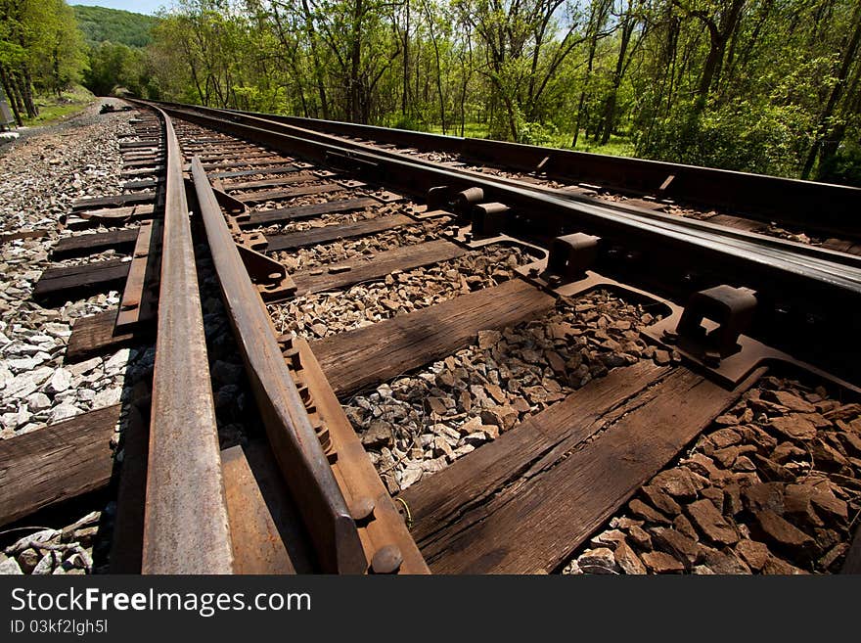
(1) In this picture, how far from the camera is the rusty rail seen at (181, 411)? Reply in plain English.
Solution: The rusty rail seen at (181, 411) sits about 87.1 cm away.
